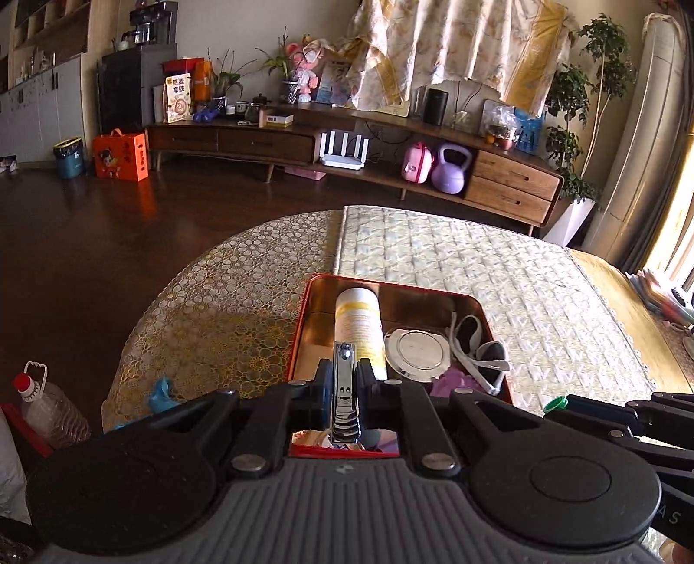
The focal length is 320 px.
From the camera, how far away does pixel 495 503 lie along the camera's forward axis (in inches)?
1.77

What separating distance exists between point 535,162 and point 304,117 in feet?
4.273

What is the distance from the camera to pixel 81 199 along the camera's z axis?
4.954ft

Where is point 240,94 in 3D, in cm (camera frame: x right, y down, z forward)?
(-66.5, -124.7, 174.1)

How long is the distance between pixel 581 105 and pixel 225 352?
1.937 meters

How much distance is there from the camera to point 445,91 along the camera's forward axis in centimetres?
149.7

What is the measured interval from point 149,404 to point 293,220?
38.5 centimetres

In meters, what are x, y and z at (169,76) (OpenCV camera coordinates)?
(-1.144, -1.396, 1.559)

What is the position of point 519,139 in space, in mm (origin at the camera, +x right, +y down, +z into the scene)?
(1041, -890, 1586)

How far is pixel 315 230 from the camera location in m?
0.522

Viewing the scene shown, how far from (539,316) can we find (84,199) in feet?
7.544

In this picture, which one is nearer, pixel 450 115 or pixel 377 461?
pixel 377 461

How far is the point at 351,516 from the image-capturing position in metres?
0.046

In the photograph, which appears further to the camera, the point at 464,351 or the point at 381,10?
the point at 381,10

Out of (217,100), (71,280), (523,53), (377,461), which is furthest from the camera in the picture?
(217,100)

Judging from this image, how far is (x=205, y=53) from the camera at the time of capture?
5.191 feet

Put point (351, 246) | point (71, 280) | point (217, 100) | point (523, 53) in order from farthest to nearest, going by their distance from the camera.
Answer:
point (217, 100), point (523, 53), point (71, 280), point (351, 246)

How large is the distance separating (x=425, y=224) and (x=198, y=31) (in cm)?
214.8

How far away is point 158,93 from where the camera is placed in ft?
4.982

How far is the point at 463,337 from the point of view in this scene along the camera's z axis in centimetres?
31.4

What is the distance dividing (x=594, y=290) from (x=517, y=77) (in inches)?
58.55

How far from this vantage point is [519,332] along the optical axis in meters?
0.387

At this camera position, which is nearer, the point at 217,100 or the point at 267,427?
the point at 267,427
